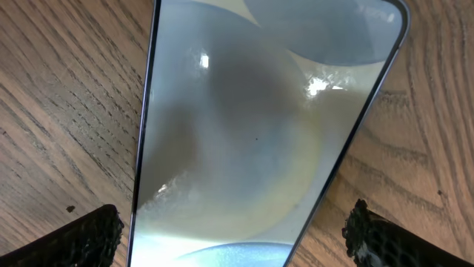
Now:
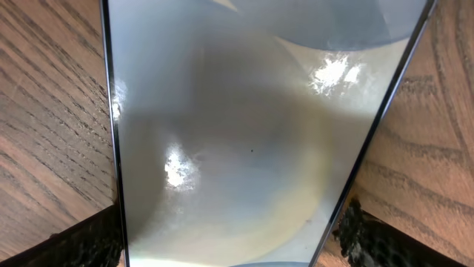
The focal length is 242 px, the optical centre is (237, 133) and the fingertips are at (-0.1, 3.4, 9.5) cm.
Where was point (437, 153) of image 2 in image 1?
[408, 155]
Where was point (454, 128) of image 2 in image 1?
[421, 135]
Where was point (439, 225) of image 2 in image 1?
[408, 219]
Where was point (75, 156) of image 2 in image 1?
[105, 135]
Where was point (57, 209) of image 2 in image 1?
[78, 183]
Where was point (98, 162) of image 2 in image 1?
[124, 142]
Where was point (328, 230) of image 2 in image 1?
[312, 214]
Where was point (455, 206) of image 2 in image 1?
[420, 203]
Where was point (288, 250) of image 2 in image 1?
[276, 232]
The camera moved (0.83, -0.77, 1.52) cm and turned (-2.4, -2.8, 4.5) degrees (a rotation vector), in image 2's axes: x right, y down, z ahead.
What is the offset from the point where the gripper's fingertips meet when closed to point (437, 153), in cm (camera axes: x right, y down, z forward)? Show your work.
Match in image 1: (408, 155)
Lens distortion: small
With the camera's turn undone = (408, 155) rotated by (2.4, 2.8, -4.5) degrees = (427, 131)
Disparity in y = 131 − 153 = -22 px
Pixels from centre = 131 − 133 = -2 px
Depth = (focal length × move down − pixels from centre × move ahead) / disparity = (242 × (-0.77) − (-2) × 1.52) / (-22) = (-186.34 − (-3.04)) / (-22) = -183.3 / (-22) = 8.3 cm
Right of the camera = (x − centre x) × depth / focal length = (437 − 237) × 8.3 / 242 = 6.9 cm
Down from the camera = (y − centre y) × depth / focal length = (153 − 133) × 8.3 / 242 = 0.7 cm
Offset = (right, down, depth) − fingertips = (6.9, 0.7, 8.3) − (-0.1, 3.4, 9.5) = (7.0, -2.7, -1.2) cm
Between the fingers? no
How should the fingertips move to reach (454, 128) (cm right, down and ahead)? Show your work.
Match in image 1: (421, 135)
Lens distortion: small
With the camera's turn undone = (421, 135) rotated by (2.4, 2.8, -4.5) degrees = (440, 109)
Disparity in y = 109 − 128 = -19 px
Pixels from centre = 109 − 133 = -24 px
Depth = (focal length × move down − pixels from centre × move ahead) / disparity = (242 × (-0.77) − (-24) × 1.52) / (-19) = (-186.34 − (-36.48)) / (-19) = -149.86 / (-19) = 7.9 cm
Right of the camera = (x − centre x) × depth / focal length = (454 − 237) × 7.9 / 242 = 7.1 cm
Down from the camera = (y − centre y) × depth / focal length = (128 − 133) × 7.9 / 242 = -0.2 cm
Offset = (right, down, depth) − fingertips = (7.1, -0.2, 7.9) − (-0.1, 3.4, 9.5) = (7.2, -3.6, -1.6) cm
Between the fingers? no
